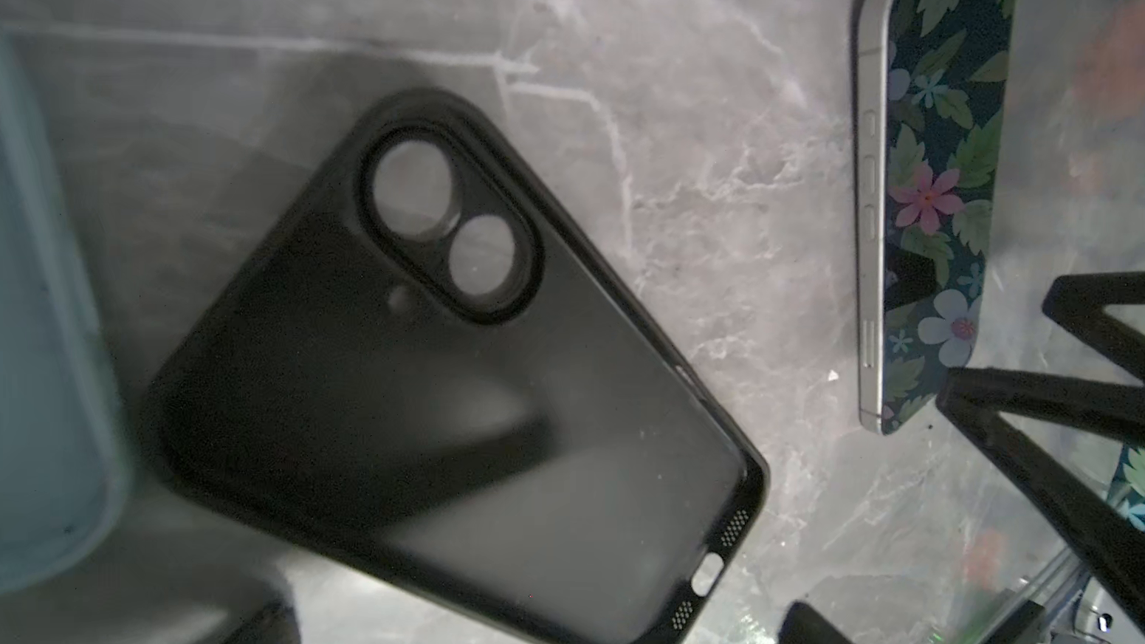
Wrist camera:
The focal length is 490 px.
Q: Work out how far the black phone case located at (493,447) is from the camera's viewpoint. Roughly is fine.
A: 112 millimeters
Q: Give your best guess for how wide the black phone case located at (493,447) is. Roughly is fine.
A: 81 millimeters
